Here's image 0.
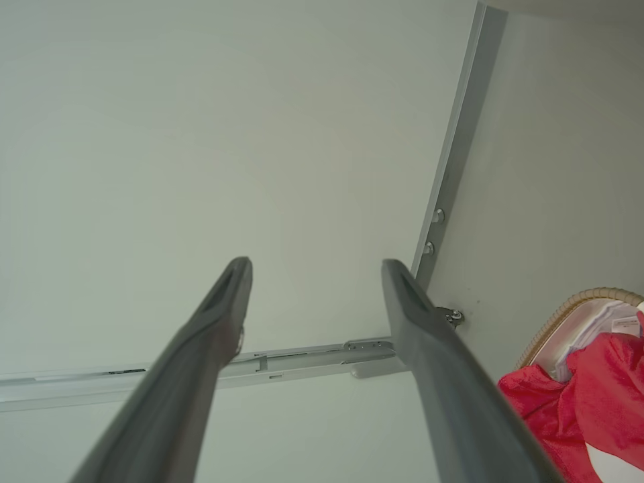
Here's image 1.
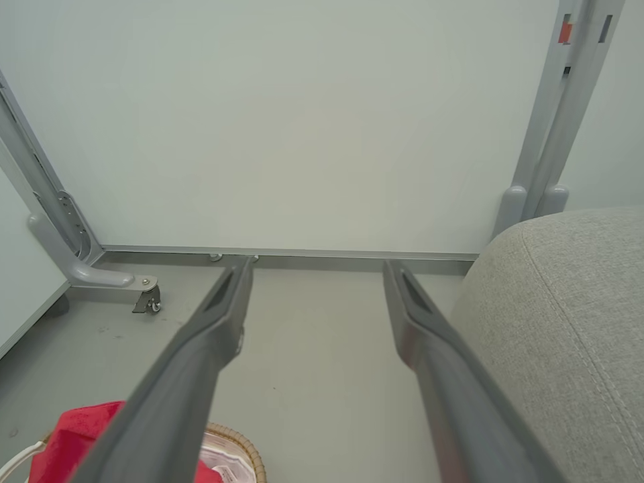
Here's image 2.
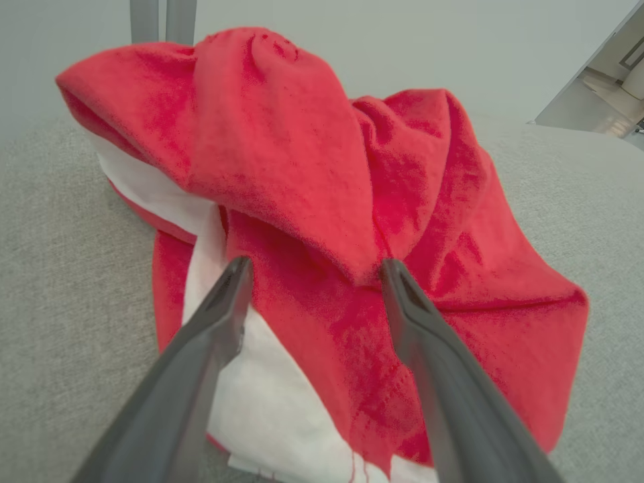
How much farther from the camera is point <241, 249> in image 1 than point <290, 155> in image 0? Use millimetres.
127 mm.

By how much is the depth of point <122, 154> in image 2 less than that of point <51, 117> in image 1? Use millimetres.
479 mm.

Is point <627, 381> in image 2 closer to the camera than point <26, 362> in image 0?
Yes.

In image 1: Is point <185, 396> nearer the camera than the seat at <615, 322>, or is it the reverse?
Point <185, 396>.

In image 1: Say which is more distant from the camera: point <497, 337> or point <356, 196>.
Point <356, 196>.

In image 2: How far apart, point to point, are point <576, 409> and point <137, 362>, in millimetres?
213 mm.

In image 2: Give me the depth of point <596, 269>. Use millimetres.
259 mm.

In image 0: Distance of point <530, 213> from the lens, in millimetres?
594 mm.

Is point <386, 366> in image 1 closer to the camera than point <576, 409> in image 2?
No.

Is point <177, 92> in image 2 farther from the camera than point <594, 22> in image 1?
No.

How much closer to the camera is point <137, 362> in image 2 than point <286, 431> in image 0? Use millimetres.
603 mm.

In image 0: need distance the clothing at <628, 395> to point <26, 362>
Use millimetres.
1164 mm.

